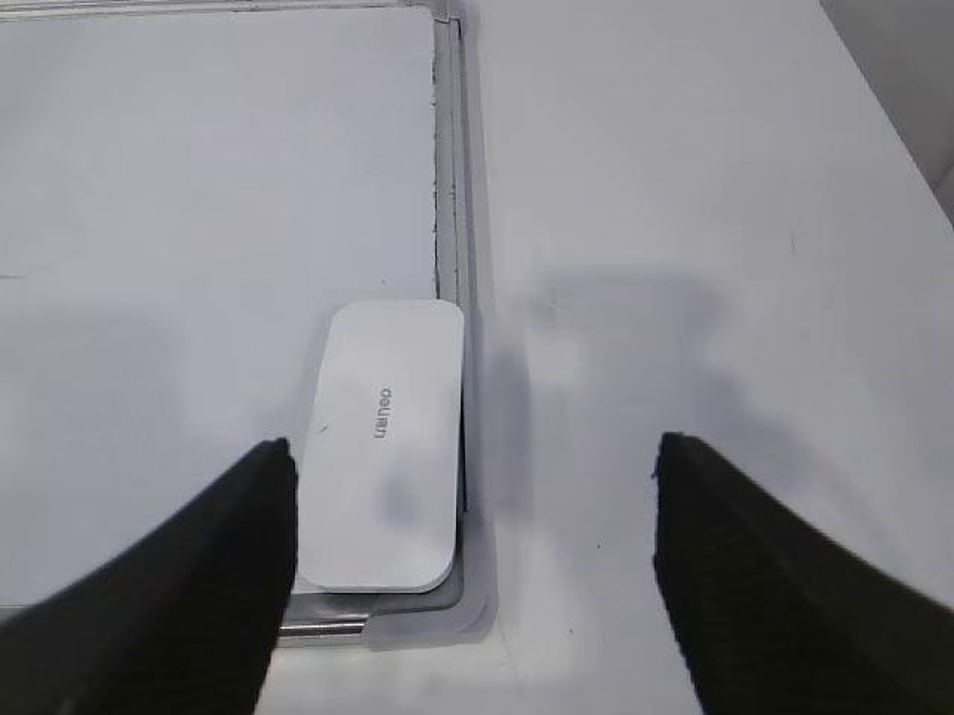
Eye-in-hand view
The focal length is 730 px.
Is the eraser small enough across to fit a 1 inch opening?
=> no
